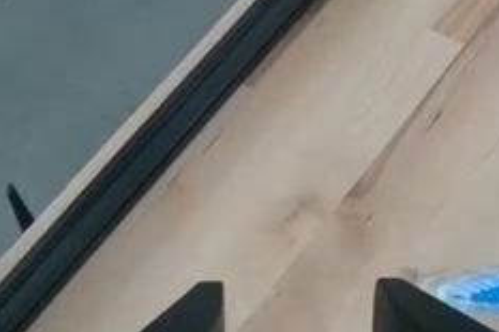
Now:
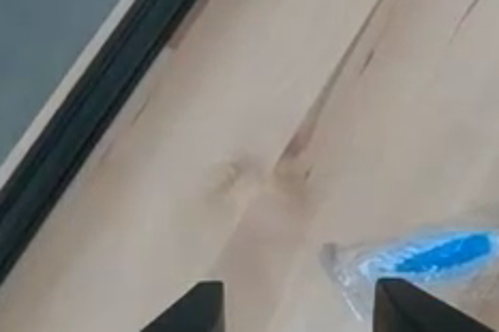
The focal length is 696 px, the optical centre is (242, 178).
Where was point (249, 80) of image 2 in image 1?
[321, 123]
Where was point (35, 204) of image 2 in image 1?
[106, 214]
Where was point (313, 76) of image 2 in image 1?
[382, 126]
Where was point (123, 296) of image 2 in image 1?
hidden
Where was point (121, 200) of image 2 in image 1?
[187, 220]
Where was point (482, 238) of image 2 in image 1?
out of view
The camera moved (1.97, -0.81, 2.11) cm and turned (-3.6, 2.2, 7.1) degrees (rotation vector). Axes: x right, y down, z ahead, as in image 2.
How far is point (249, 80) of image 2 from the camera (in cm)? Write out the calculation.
Same point in image 1: (321, 123)
Lens distortion: small
Corrected for the turn = (321, 123) rotated by (3.6, -2.2, -7.1) degrees = (284, 71)
Parallax in x = 284 - 249 = 35 px
Pixels from centre = 284 - 242 = 42 px
Depth = (focal length × move right - pixels from centre × move ahead) / parallax = (696 × 1.97 - 42 × 2.11) / 35 = (1371.12 - 88.62) / 35 = 1282.5 / 35 = 36.6 cm
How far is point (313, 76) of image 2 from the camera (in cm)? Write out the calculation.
Same point in image 1: (382, 126)
Lens distortion: small
Corrected for the turn = (382, 126) rotated by (3.6, -2.2, -7.1) degrees = (345, 67)
Parallax in x = 345 - 313 = 32 px
Pixels from centre = 345 - 242 = 103 px
Depth = (focal length × move right - pixels from centre × move ahead) / parallax = (696 × 1.97 - 103 × 2.11) / 32 = (1371.12 - 217.33) / 32 = 1153.79 / 32 = 36.1 cm
